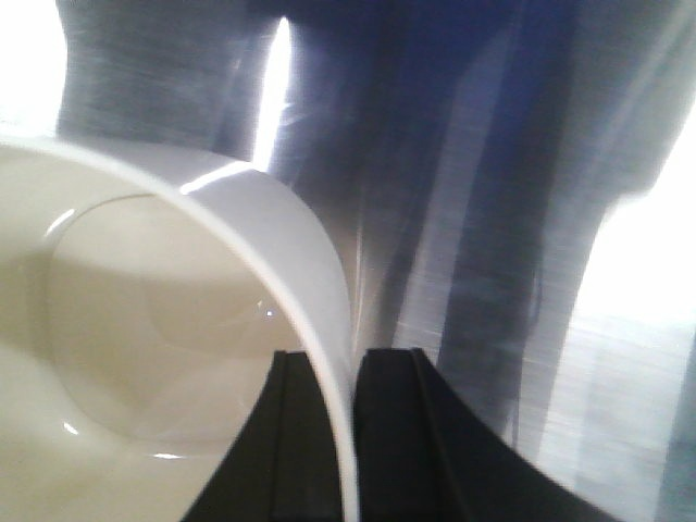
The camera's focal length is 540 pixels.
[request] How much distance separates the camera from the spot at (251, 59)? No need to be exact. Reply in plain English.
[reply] 23 cm.
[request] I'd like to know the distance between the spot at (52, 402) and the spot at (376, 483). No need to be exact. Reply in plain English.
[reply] They're about 15 cm apart.
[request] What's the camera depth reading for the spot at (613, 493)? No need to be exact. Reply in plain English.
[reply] It's 24 cm away.
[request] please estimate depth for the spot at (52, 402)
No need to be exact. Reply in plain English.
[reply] Maybe 18 cm.
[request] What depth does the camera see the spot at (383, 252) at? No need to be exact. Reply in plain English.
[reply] Estimated at 23 cm.
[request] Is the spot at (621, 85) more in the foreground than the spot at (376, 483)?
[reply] no
